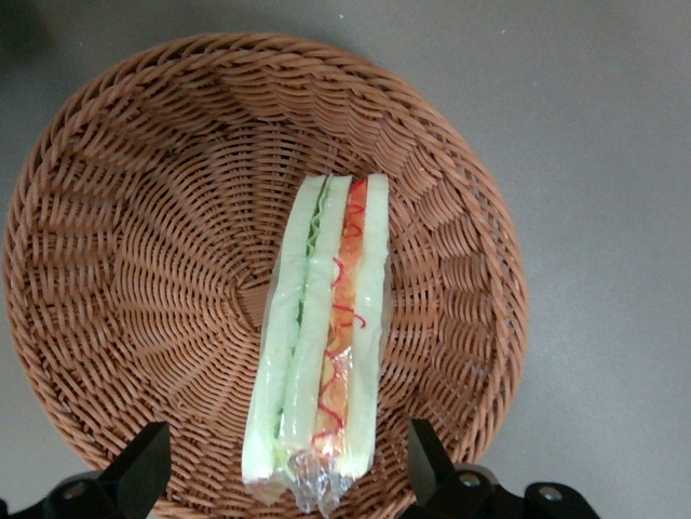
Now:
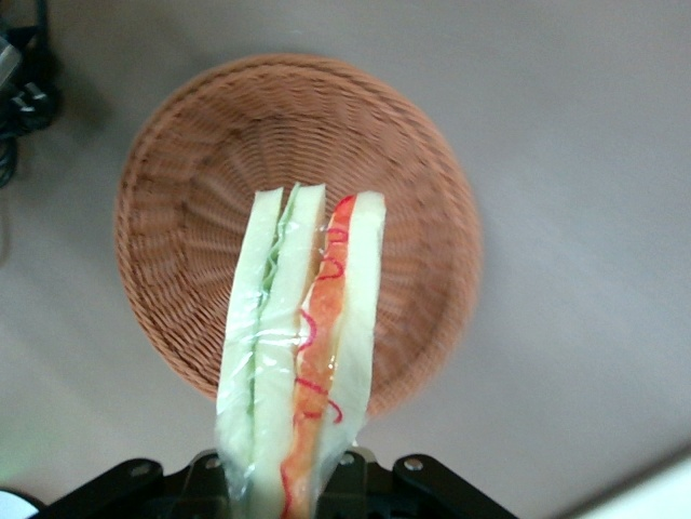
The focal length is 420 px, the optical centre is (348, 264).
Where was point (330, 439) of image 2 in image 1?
moved
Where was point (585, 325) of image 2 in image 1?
[596, 481]
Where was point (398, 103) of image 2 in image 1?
[471, 167]
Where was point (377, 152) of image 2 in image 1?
[409, 212]
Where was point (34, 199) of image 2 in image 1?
out of view
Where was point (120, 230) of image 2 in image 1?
[16, 221]
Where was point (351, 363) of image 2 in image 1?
moved
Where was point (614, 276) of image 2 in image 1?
[648, 434]
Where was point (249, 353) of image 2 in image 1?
moved
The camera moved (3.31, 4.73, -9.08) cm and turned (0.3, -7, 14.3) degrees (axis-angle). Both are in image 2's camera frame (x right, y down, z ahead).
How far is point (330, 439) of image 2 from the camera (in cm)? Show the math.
Match in image 1: it moved, so can't triangulate
Estimated depth ~ 11.2 cm
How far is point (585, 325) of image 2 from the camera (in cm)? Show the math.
Match in image 1: (596, 481)
Lens distortion: small
With the camera's turn undone = (596, 481) rotated by (-0.3, 7, -14.3) degrees = (724, 423)
Shift in x = 724 - 585 = 139 px
Pixels from centre = 724 - 348 = 376 px
Depth = (focal length * move right - pixels from centre * move ahead) / shift = (420 * 3.31 - 376 * (-9.08)) / 139 = (1390.2 - (-3414.08)) / 139 = 4804.28 / 139 = 34.6 cm
